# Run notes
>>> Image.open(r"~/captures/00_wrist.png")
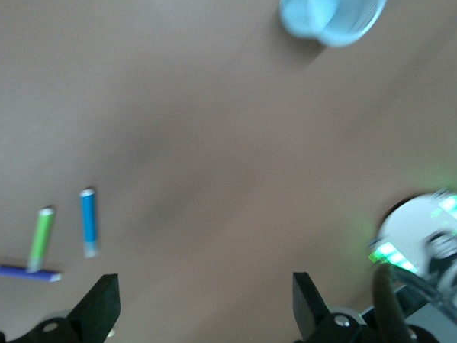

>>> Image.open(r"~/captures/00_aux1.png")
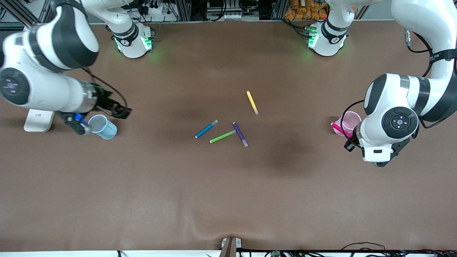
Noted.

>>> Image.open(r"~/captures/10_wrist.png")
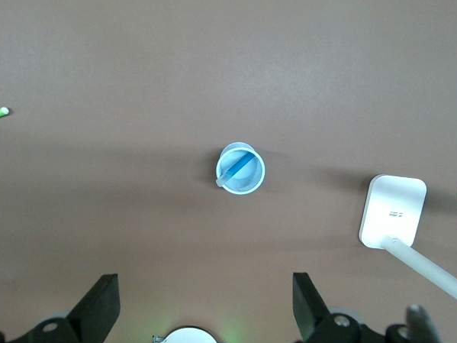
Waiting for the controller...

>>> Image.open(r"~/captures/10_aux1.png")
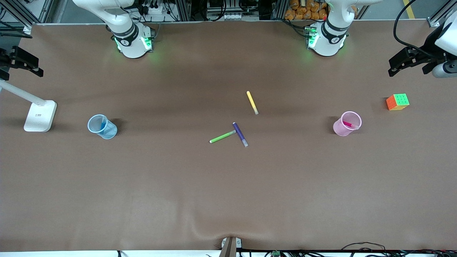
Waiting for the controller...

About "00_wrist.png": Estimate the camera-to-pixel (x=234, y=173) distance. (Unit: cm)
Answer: 50.3cm
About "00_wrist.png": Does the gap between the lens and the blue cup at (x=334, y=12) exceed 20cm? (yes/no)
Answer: yes
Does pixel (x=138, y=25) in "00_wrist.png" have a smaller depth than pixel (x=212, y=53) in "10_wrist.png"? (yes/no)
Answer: yes
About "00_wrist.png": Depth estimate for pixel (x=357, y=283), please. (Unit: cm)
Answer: 68.9cm
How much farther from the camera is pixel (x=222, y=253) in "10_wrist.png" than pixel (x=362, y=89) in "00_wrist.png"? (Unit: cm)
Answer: 21.2cm
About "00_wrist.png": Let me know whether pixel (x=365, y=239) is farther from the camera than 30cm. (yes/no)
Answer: yes
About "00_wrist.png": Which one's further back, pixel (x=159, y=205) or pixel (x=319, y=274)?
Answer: pixel (x=319, y=274)
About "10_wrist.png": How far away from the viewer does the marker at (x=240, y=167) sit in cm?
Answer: 61.6cm
